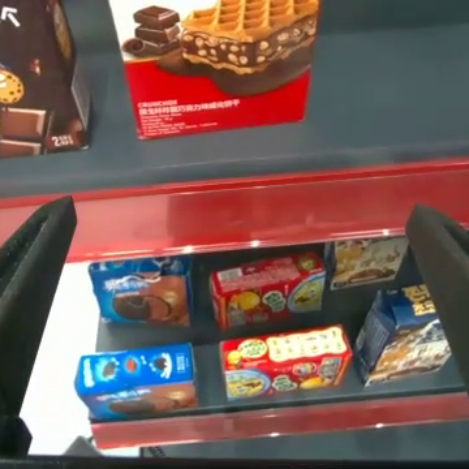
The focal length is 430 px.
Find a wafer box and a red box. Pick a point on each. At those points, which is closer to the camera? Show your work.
Wafer box: pixel (216, 52), depth ~ 24.4 cm
Red box: pixel (275, 364), depth ~ 51.1 cm
Compare the depths: 24.4 < 51.1
Closer: wafer box
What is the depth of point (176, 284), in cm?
60.0
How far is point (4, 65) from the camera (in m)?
0.25
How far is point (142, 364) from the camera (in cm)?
51.9
